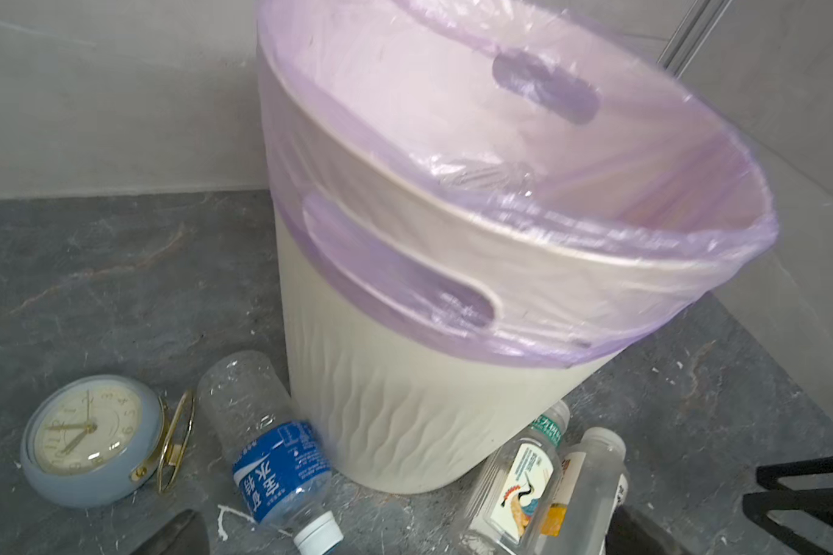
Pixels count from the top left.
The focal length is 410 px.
Measured along the camera's axes, the move that sends the clock located at x=98, y=437 to where the blue-labelled bottle located at x=272, y=452 is comes to 12 centimetres to the right, 1 centimetre down and 0 centimetres forward.
The clock sits, compared with the white cap located at x=321, y=536, to the left in the photo.
The answer for where the clock is vertically in the image relative to the white cap located at x=321, y=536 is up.
